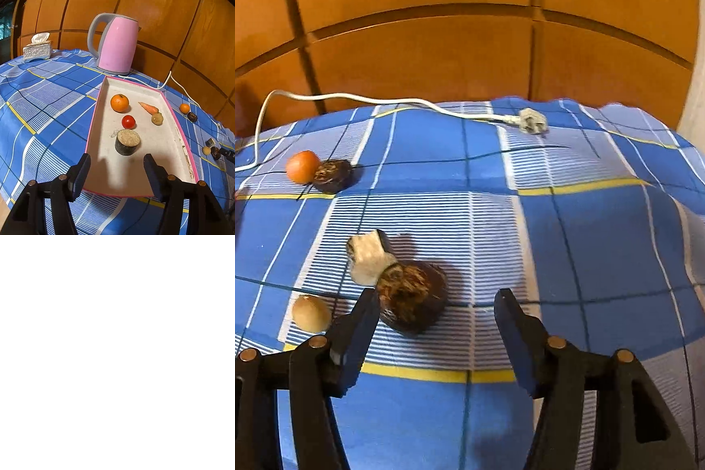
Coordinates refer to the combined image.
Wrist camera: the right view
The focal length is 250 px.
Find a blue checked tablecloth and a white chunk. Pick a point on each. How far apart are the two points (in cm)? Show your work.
Blue checked tablecloth: at (583, 252), depth ≈ 17.0 cm
White chunk: at (369, 257), depth ≈ 15.3 cm
Offset in the image plane ≈ 15.8 cm
Depth offset = 17.0 - 15.3 = 1.7 cm
Straight-line distance = √(offset in the image plane² + depth offset²) = √(15.8² + 1.7²) = 15.9 cm
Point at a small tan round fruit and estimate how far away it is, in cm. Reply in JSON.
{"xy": [311, 312], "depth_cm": 13.7}
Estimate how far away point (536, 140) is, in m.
0.230
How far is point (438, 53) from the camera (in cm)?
32.4
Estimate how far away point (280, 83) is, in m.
0.350
